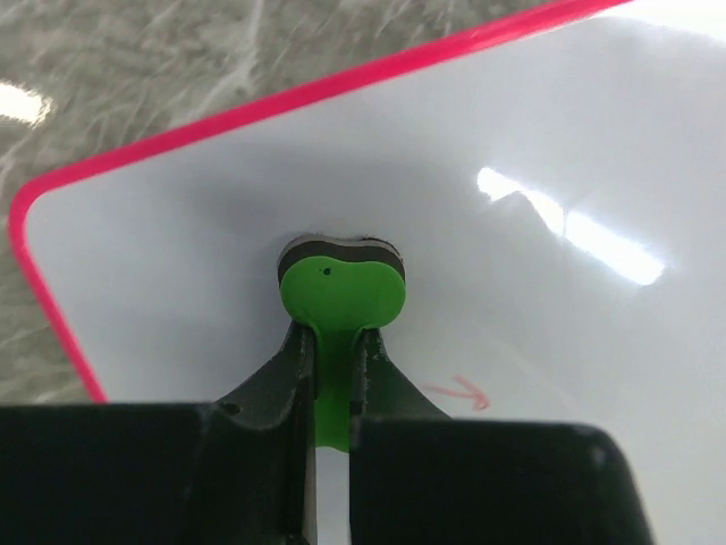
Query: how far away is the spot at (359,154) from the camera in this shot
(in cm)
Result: 12.7 cm
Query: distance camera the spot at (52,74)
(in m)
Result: 0.159 m
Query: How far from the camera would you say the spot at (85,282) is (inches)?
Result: 7.1 in
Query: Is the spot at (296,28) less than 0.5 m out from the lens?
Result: yes
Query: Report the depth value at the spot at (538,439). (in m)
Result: 0.025 m
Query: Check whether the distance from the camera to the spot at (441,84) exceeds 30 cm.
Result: no
